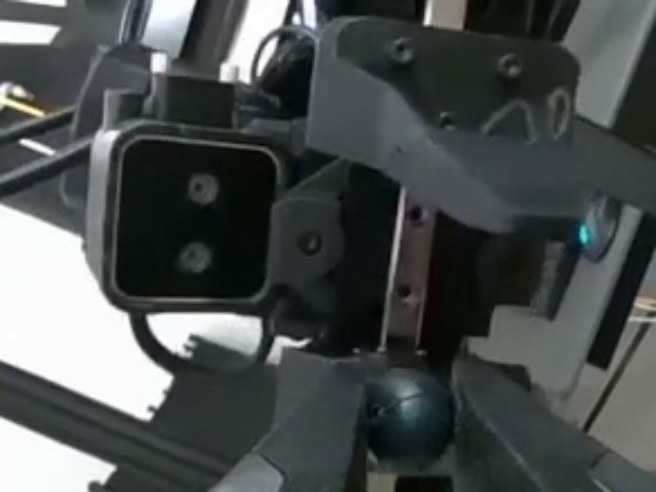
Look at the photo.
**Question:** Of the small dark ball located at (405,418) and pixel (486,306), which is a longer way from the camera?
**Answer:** Pixel (486,306) is the farther one.

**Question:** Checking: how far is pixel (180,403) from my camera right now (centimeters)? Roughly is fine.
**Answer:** It's 330 cm away.

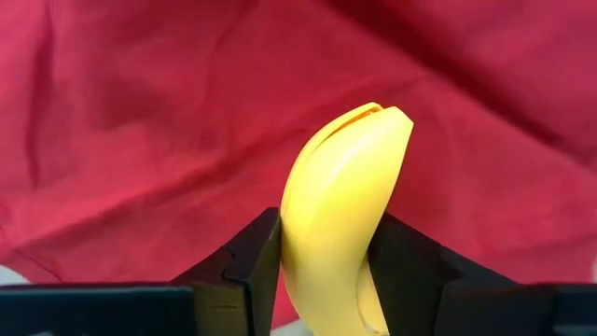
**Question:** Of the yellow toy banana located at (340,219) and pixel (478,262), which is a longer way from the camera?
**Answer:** Pixel (478,262) is the farther one.

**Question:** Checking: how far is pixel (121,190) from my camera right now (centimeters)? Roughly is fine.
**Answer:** It's 14 cm away.

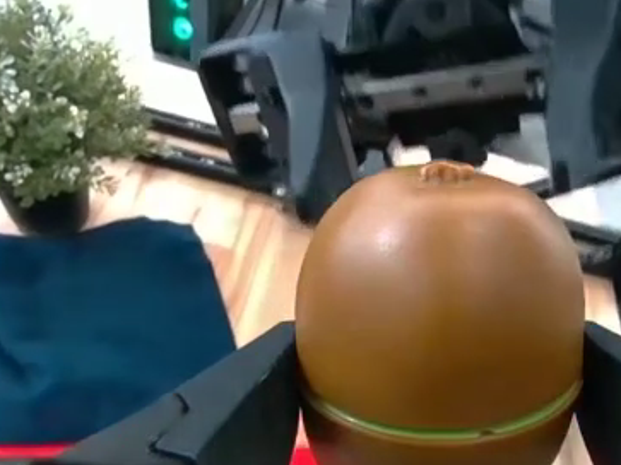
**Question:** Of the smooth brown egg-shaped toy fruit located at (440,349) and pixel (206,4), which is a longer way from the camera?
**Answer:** Pixel (206,4) is the farther one.

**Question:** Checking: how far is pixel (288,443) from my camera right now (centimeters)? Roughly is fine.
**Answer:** It's 9 cm away.

